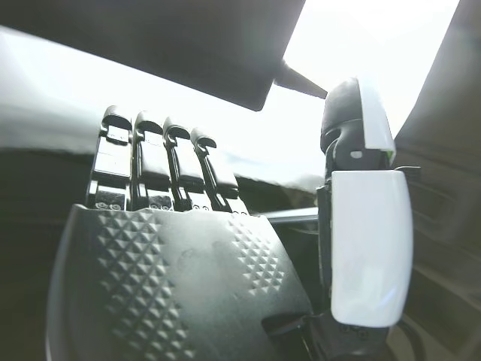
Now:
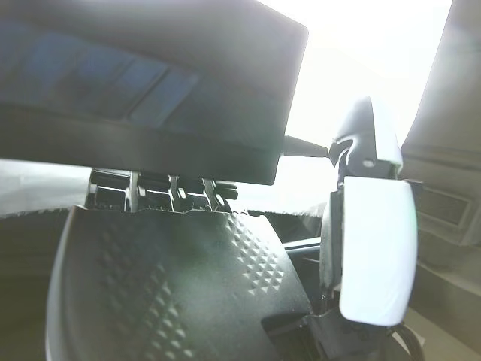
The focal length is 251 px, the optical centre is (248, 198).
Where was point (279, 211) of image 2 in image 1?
[271, 182]
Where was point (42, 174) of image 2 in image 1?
[26, 108]
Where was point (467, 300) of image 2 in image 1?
[435, 292]
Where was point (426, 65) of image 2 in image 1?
[435, 49]
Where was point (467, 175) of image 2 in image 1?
[453, 173]
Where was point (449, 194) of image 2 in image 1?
[433, 190]
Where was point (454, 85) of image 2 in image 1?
[454, 82]
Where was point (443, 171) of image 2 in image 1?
[432, 166]
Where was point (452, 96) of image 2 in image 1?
[450, 93]
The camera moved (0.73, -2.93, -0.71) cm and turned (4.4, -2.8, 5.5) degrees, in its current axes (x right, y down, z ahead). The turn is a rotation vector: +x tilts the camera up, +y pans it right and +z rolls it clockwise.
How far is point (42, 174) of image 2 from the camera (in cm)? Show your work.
Match in image 1: (26, 108)
Lens distortion: too large to triangulate
Depth by eye ~ 32.8 cm
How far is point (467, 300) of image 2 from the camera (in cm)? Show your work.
Match in image 1: (435, 292)
Lens distortion: too large to triangulate
Depth by eye ~ 193.3 cm
